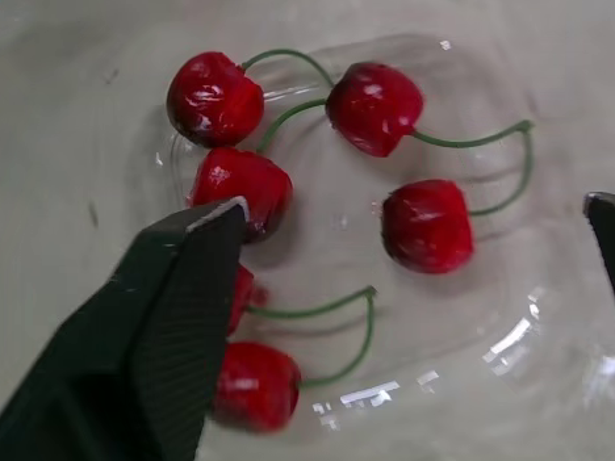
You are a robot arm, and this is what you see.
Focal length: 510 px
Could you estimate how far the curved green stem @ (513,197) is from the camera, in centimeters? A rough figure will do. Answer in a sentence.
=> The camera is separated from the curved green stem @ (513,197) by 18 cm.
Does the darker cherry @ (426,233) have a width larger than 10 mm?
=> Yes
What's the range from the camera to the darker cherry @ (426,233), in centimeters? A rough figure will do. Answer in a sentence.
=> The depth of the darker cherry @ (426,233) is 16 cm.
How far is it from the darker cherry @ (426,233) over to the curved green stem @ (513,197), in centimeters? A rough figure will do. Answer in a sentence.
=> In the real scene, the darker cherry @ (426,233) and the curved green stem @ (513,197) are separated by 4 cm, point to point.
